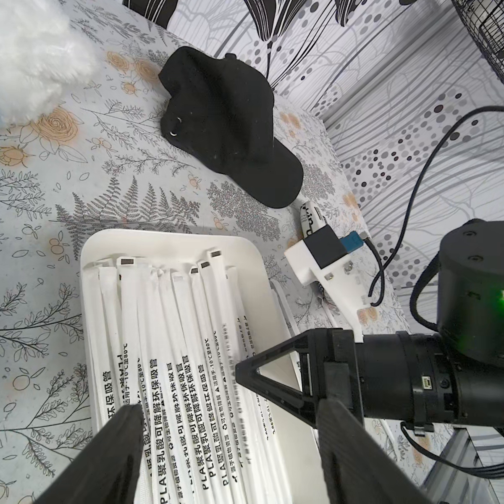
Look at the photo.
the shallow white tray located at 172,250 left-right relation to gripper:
left
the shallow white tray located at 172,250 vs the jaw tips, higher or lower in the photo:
higher
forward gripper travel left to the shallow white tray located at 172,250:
18cm
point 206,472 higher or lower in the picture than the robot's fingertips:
lower
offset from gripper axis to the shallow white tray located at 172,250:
5cm left / 3cm down
